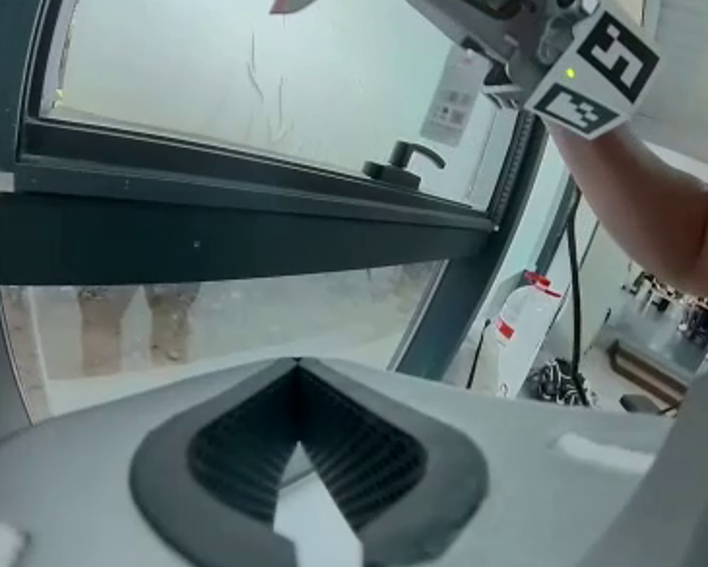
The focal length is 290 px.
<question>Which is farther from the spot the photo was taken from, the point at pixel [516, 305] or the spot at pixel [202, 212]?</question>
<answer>The point at pixel [516, 305]</answer>
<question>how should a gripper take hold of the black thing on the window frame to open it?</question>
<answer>grip the lever part and turn it gently</answer>
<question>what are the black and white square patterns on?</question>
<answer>a white block-shaped piece above the person's arm</answer>
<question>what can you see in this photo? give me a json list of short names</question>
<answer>["window", "window handle", "gripper", "black and white markers", "arm", "black cable", "white and red object"]</answer>
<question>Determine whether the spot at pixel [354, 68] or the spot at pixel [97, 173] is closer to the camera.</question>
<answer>The spot at pixel [97, 173]</answer>
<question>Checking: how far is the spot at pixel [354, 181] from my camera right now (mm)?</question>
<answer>294 millimeters</answer>
